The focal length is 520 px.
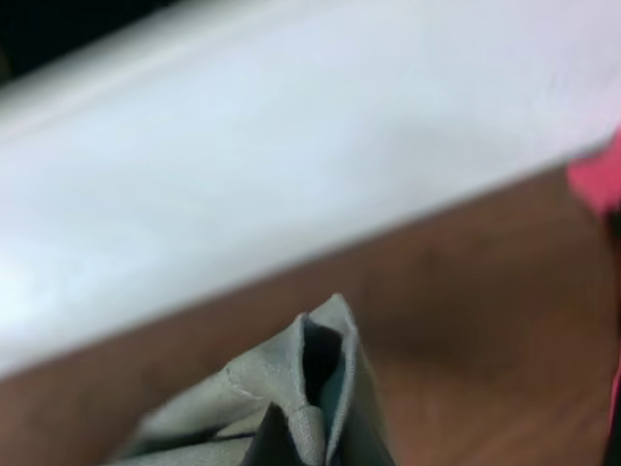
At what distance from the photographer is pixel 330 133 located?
0.61 metres

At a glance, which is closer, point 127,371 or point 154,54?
point 154,54

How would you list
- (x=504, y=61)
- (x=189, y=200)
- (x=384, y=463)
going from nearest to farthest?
(x=384, y=463)
(x=504, y=61)
(x=189, y=200)

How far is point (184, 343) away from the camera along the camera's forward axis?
76.5cm

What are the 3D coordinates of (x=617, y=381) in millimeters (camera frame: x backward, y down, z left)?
(-522, 153, -316)

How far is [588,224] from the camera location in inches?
25.46

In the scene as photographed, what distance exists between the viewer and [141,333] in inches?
31.73

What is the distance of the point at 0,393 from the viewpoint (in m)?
0.83

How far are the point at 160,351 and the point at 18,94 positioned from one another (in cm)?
40.1

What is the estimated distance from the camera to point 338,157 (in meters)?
0.63

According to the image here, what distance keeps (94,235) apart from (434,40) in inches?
18.75

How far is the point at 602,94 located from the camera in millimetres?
627

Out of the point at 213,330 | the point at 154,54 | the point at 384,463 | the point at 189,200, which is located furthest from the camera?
the point at 213,330

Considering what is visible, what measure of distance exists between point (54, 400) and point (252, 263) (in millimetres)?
379

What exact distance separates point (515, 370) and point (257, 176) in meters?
0.38

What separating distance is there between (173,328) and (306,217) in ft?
0.92

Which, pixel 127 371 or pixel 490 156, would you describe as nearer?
pixel 490 156

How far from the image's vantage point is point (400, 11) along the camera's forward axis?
1.737 feet

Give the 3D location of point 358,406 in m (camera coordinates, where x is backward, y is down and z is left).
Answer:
(-0.085, 0.029, -0.008)

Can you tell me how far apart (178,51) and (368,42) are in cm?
19.8

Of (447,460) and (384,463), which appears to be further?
(447,460)

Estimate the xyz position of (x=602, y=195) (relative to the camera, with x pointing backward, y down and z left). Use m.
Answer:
(-0.652, -0.048, -0.374)

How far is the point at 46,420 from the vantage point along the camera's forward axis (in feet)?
2.52
